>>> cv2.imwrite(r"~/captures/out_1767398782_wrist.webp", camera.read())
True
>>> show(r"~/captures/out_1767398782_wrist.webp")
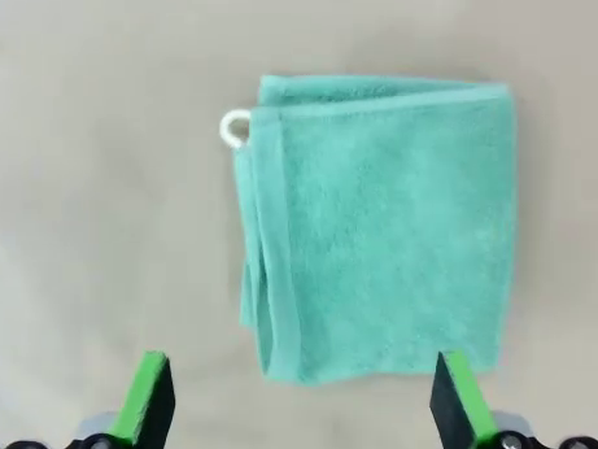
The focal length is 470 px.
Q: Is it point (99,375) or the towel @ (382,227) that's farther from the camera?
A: Point (99,375)
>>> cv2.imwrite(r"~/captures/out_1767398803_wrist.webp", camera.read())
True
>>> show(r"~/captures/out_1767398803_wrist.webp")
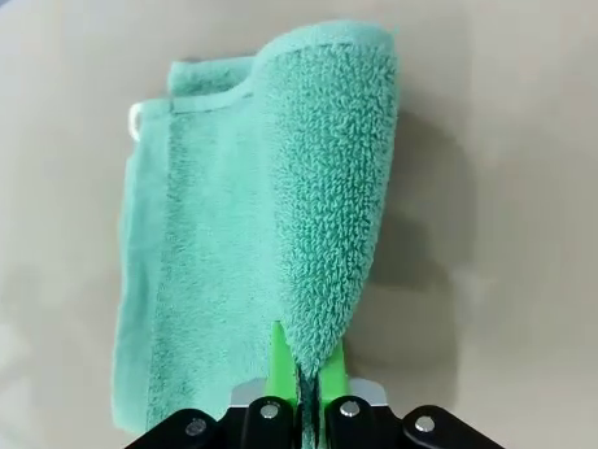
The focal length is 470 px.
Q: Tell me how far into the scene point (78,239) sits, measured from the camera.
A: Around 12.0 inches
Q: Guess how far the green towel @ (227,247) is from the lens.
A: Around 8.3 inches
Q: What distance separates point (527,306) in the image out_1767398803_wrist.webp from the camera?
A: Around 7.0 inches
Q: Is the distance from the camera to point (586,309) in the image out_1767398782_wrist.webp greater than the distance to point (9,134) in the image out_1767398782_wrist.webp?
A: No
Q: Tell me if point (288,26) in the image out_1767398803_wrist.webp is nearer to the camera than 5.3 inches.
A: No
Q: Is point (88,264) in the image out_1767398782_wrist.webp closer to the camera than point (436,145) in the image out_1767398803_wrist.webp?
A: No
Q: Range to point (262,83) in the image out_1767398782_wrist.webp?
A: Around 11.8 inches
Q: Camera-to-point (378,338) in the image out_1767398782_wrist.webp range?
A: Around 12.6 inches
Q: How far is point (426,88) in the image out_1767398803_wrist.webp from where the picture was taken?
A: Around 7.5 inches
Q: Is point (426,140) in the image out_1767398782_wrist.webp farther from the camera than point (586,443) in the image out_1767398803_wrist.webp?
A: Yes
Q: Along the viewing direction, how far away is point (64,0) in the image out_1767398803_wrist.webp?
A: Around 11.8 inches
